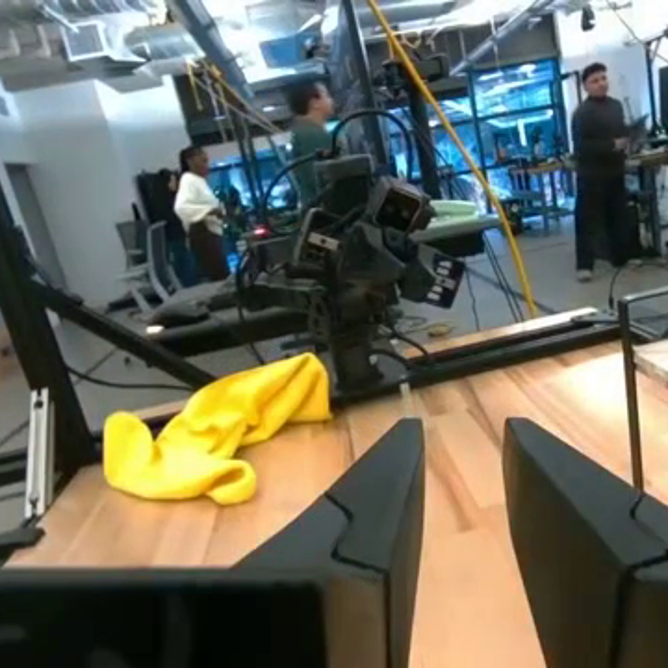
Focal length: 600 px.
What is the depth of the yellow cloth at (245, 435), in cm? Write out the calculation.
Real size: about 25.4 cm
Edge pixels: (108, 480), (329, 408)
Apparent size = sqrt((329 - 108)^2 + (480 - 408)^2) = 232 px
Distance from the camera = focal length * real size / apparent size = 600 * 25.4 / 232 = 65.7 cm
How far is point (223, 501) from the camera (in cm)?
57.5
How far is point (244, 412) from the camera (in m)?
0.70
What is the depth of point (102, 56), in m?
4.84
